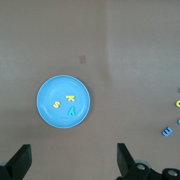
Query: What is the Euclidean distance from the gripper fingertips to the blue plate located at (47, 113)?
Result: 41.7 centimeters
